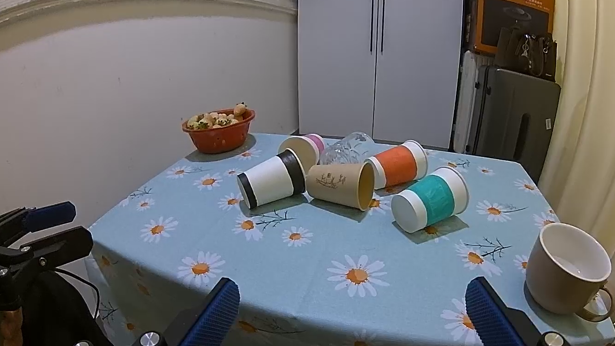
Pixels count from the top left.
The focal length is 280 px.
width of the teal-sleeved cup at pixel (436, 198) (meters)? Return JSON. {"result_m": 0.059}
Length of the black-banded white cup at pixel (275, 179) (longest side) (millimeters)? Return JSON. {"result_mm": 97}
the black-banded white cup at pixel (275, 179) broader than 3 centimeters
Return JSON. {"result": true}
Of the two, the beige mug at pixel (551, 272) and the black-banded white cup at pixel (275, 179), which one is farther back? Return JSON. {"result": "black-banded white cup"}
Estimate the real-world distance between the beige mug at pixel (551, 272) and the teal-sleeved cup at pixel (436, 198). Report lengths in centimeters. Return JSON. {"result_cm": 17.4}
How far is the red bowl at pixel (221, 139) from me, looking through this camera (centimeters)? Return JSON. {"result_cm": 57.6}
